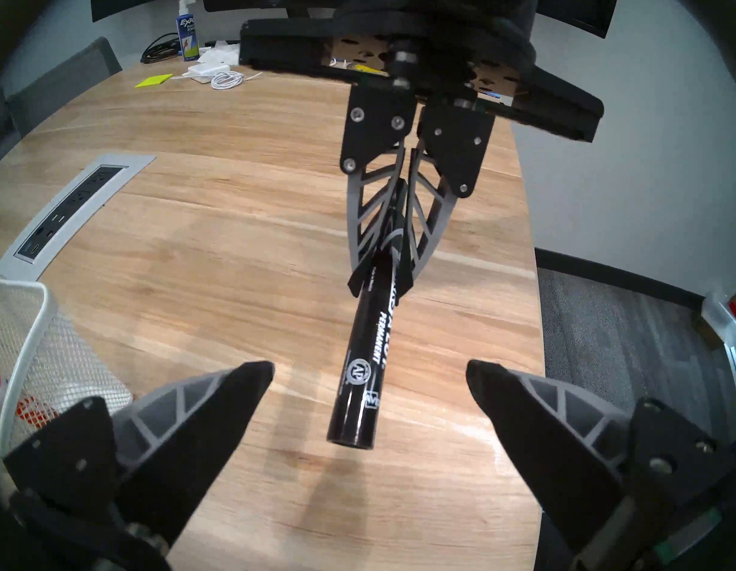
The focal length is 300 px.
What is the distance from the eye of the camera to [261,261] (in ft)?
0.89

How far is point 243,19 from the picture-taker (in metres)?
0.80

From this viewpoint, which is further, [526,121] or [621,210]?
[621,210]

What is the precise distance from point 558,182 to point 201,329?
4.102 feet

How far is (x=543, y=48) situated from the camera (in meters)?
0.71

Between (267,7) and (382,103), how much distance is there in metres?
0.93

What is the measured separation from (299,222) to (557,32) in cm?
96.8

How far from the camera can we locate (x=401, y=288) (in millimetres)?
152

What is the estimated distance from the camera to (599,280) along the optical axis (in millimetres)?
1342

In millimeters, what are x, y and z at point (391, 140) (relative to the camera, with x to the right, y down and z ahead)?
(9, -57, 111)

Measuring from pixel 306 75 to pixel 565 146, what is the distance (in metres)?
1.15

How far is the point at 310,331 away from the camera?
22.9cm

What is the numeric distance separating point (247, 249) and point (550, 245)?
1380mm

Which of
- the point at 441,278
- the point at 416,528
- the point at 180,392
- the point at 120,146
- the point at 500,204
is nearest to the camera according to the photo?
the point at 180,392

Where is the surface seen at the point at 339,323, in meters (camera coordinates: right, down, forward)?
(-0.023, 0.031, 0.236)

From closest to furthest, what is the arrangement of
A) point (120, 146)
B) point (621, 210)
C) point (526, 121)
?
point (526, 121) < point (120, 146) < point (621, 210)

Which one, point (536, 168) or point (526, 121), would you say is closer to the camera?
point (526, 121)

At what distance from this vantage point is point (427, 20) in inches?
2.95

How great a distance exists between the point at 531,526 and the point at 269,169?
0.43m

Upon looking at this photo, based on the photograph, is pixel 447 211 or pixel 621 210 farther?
pixel 621 210

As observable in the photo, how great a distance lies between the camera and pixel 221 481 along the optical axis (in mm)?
161

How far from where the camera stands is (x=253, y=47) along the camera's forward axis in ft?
0.33

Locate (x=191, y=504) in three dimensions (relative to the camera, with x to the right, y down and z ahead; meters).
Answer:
(-0.043, 0.054, 0.061)
